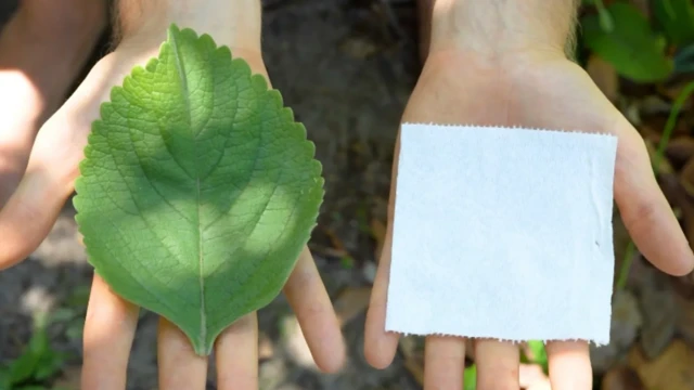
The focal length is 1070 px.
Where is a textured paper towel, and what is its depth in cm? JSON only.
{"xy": [503, 234], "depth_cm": 50.1}
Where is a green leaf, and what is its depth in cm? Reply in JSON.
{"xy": [197, 187], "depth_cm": 47.3}
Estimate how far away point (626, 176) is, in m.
0.49
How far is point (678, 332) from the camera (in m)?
0.62
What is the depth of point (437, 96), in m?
0.52
